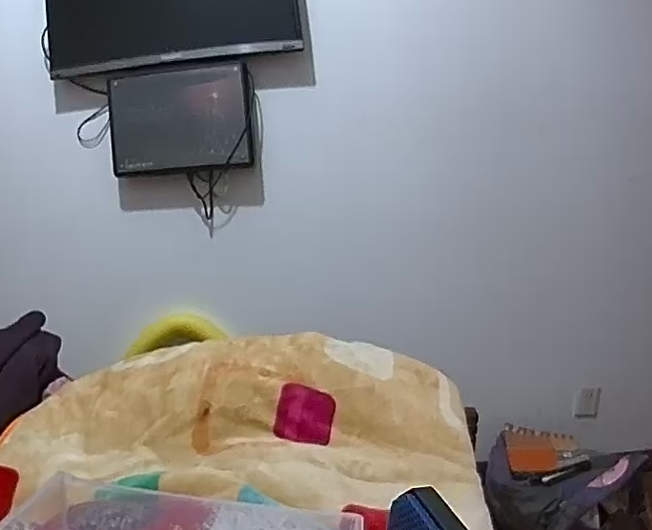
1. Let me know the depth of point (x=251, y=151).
Around 1569 mm
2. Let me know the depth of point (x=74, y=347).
Around 1690 mm
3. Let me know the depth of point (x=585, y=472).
Around 1354 mm
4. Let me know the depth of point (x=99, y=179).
Around 1635 mm
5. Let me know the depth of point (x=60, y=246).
Around 1651 mm
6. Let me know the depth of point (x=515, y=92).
Around 1641 mm
